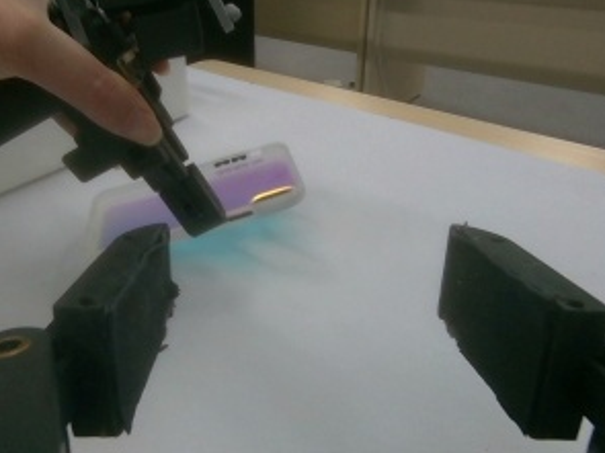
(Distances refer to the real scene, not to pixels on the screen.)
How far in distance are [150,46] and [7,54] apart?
0.063 meters

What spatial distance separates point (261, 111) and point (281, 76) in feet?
0.554

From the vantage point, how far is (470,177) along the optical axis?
0.382 m

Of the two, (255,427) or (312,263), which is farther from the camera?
(312,263)

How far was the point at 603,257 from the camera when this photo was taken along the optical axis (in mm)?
302

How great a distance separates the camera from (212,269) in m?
0.287

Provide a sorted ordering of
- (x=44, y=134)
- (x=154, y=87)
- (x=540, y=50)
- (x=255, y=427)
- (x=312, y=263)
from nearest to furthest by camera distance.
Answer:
(x=255, y=427) → (x=154, y=87) → (x=312, y=263) → (x=44, y=134) → (x=540, y=50)

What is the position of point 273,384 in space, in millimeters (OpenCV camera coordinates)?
(-15, 78, 221)

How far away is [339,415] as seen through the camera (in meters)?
0.209

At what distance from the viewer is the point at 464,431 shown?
0.673 ft

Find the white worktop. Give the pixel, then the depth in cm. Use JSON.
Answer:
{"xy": [366, 246], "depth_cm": 30.7}

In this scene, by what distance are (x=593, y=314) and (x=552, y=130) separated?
5.348 feet

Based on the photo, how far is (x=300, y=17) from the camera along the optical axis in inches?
68.17

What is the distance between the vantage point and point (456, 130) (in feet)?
1.642

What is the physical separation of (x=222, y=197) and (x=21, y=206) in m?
0.188

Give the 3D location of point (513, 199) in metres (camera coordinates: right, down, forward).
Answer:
(0.162, -0.021, 0.356)

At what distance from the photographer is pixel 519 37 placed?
4.471 feet

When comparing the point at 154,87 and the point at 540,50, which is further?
the point at 540,50
